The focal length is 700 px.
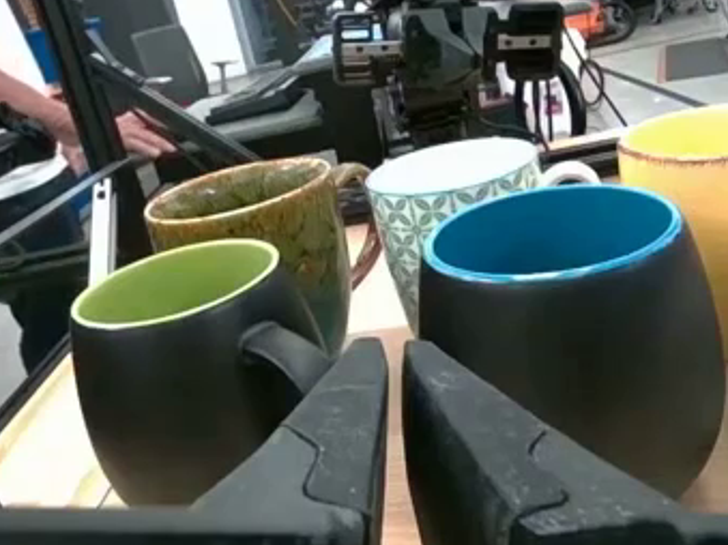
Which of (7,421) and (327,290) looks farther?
(7,421)

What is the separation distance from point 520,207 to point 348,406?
225mm

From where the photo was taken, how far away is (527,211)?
292 mm

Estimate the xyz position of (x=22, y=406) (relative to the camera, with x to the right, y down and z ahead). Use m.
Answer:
(-0.267, 0.105, 0.535)

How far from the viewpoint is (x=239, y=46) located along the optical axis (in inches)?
204.19

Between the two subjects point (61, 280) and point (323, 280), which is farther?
point (61, 280)

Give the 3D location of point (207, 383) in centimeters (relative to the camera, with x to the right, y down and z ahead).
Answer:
(-5.7, 4.0, 25.3)

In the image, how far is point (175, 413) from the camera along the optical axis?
10.00 inches

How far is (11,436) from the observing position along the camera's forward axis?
1.596 ft

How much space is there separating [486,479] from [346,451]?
0.014m

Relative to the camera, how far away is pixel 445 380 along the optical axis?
88 mm

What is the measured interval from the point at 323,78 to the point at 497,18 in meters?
0.719

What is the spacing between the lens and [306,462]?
0.068 m

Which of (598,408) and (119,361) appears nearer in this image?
(598,408)

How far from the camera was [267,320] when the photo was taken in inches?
10.61

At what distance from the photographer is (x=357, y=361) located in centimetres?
9.4

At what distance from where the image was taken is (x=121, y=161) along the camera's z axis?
0.803 m

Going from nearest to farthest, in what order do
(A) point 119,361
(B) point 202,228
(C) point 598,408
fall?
(C) point 598,408 → (A) point 119,361 → (B) point 202,228

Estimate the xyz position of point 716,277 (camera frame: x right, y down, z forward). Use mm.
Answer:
(155, 2, 313)

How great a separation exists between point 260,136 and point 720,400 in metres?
1.093

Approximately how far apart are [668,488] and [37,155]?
3.564ft

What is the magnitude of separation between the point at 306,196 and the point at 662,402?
193 mm

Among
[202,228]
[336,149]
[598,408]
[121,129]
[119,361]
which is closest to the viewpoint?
[598,408]
